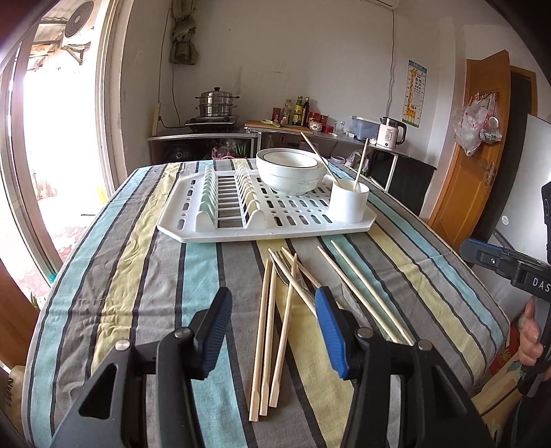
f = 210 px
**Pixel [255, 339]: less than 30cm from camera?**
Yes

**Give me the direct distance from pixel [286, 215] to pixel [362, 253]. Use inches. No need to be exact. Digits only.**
6

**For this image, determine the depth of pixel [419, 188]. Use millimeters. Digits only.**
1693

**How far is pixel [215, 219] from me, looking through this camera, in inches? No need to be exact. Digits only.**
13

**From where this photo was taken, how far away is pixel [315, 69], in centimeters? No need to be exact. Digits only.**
129

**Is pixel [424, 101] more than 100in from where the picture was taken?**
No

